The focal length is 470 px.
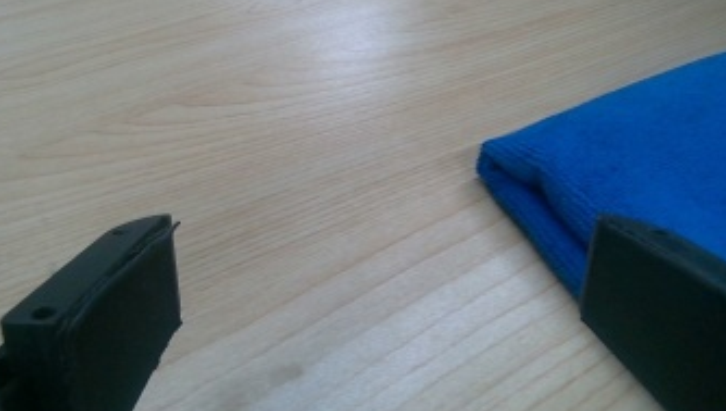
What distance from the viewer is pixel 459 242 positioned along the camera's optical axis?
6.67 inches

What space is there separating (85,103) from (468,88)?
169 millimetres

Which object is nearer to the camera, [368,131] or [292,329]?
[292,329]

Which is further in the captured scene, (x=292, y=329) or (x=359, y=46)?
(x=359, y=46)

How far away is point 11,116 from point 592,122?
228 mm

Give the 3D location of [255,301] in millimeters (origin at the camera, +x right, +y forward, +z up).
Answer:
(-35, 148, -30)

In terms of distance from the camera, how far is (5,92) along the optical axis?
19.1 centimetres

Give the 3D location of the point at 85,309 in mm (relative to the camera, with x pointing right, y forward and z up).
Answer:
(-38, 61, -14)

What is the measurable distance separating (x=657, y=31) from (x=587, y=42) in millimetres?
45

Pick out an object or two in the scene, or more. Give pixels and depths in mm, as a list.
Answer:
- cloth (653, 155): 173 mm

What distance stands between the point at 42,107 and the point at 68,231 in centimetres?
6.8

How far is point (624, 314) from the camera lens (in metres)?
0.084

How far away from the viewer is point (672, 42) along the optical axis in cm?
25.9

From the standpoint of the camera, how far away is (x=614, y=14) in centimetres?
27.0

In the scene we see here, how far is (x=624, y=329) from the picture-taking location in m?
0.084

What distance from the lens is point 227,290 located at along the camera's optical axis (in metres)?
0.149

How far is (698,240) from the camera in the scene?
147 mm

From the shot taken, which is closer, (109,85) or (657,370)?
(657,370)
